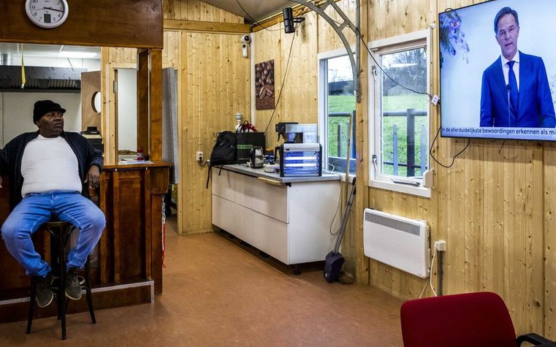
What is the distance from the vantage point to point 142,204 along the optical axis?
4.83 meters

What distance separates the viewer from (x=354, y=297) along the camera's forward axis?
4.72m

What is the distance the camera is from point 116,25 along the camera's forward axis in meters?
4.64

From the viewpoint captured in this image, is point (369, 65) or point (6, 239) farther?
point (369, 65)

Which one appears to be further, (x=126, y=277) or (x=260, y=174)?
(x=260, y=174)

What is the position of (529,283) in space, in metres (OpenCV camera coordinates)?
(1.57, 0.69, 3.44)

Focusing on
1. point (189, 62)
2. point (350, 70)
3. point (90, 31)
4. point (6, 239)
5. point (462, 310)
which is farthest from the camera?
point (189, 62)

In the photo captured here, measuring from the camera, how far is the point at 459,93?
3766 mm

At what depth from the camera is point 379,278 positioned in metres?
4.94

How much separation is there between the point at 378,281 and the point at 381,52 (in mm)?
2033

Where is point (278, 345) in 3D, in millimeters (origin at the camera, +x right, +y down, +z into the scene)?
(2, 1137, 3727)

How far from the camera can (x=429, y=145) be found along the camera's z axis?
427 centimetres

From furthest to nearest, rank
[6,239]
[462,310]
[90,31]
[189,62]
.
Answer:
[189,62]
[90,31]
[6,239]
[462,310]

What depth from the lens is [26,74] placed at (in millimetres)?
9276

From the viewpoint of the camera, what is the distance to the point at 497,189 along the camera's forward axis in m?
3.63

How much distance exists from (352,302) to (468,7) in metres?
2.45

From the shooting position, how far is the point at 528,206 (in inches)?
134

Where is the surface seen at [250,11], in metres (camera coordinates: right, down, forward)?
(-0.36, -2.11, 7.24)

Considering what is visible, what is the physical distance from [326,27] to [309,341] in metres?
3.24

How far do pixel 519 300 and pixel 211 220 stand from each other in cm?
481

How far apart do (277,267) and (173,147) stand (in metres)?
2.50

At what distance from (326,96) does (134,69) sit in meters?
3.08

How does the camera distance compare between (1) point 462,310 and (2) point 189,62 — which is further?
(2) point 189,62
